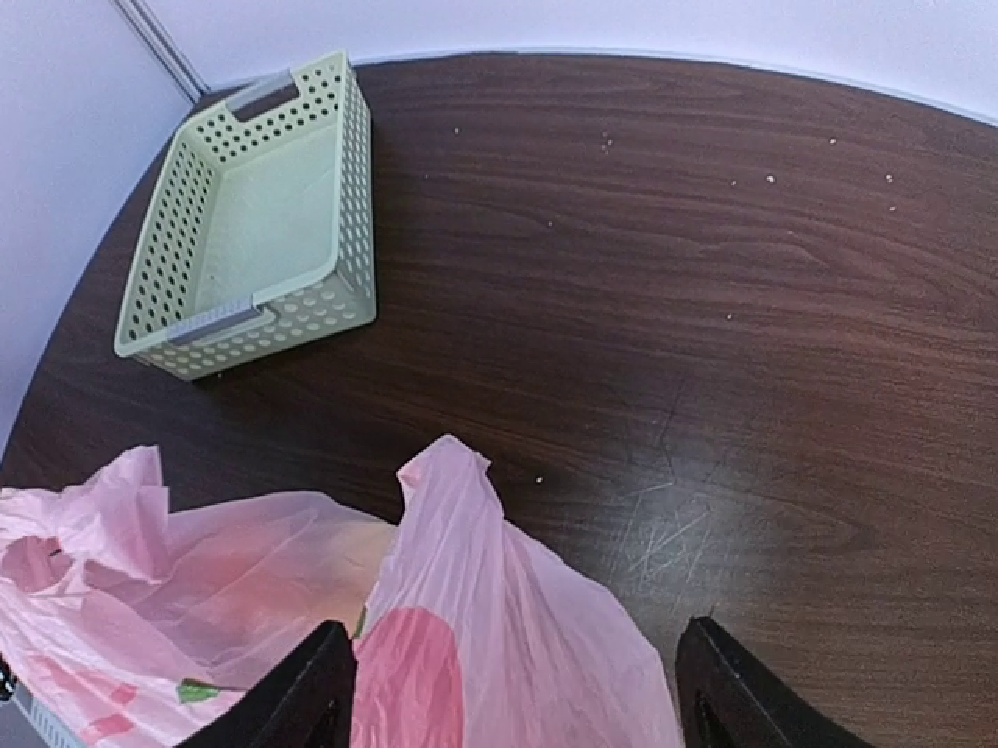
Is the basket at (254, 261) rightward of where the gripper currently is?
nope
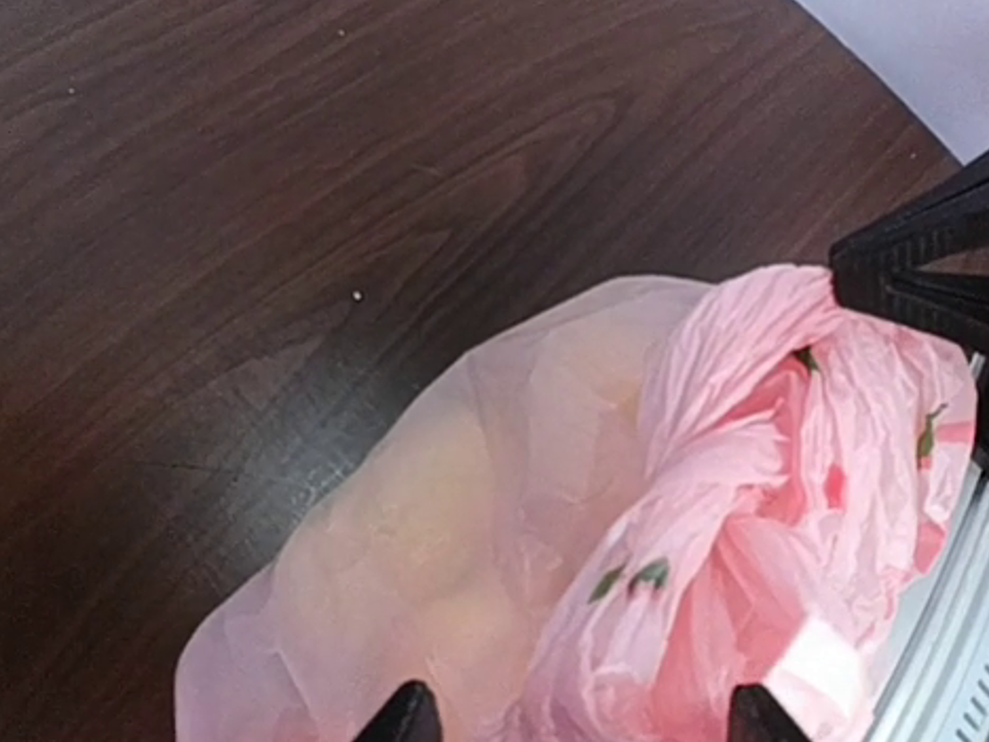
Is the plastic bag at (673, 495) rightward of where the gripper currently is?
yep
